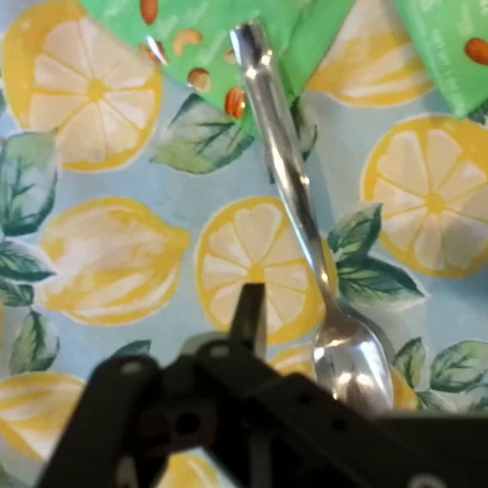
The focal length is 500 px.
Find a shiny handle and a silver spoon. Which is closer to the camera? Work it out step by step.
Shiny handle: pixel (262, 80), depth: about 22.3 cm
Silver spoon: pixel (352, 370), depth: about 26.0 cm
Comparison: 22.3 < 26.0
Closer: shiny handle
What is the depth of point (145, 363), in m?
0.11
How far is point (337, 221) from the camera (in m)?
0.25
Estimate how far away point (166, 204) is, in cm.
25.0
